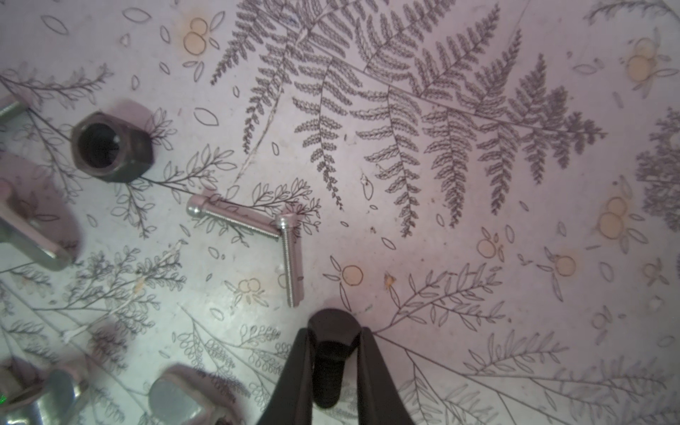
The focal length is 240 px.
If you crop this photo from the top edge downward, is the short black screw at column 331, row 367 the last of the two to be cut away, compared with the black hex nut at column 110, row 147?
yes

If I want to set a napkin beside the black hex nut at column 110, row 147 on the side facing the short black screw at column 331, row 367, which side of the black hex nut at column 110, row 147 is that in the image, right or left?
right

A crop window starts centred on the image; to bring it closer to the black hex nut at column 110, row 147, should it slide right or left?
left

